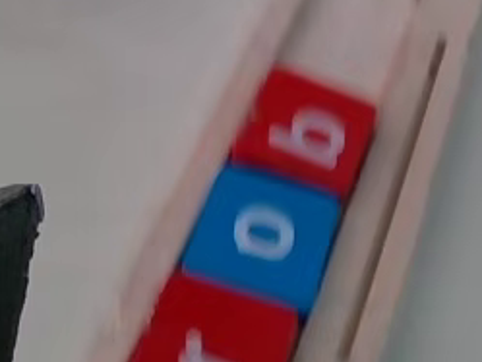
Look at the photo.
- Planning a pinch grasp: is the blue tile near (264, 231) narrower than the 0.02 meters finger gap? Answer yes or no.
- No.
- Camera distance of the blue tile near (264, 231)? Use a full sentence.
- The distance between the camera and the blue tile near (264, 231) comes out to 0.178 meters.
